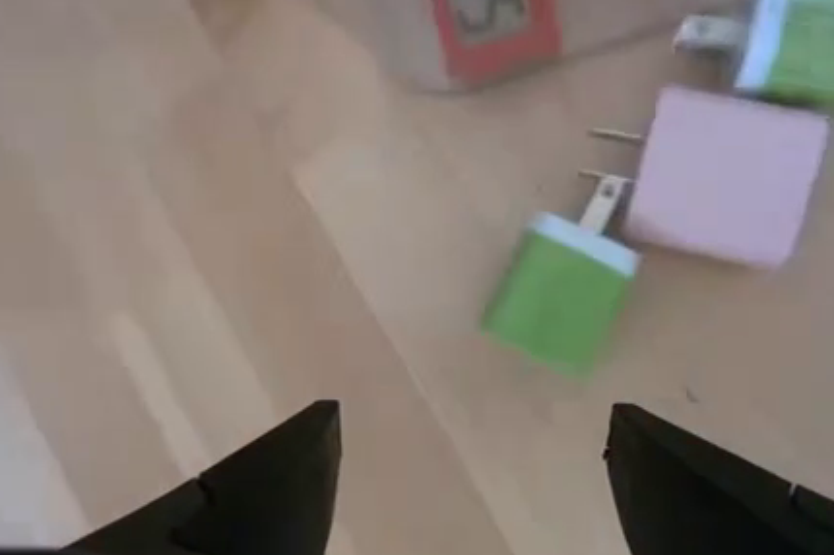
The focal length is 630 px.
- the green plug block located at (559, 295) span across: 3.3 centimeters
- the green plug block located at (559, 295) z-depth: 17.8 centimeters
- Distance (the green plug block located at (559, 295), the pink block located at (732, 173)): 5.6 centimeters
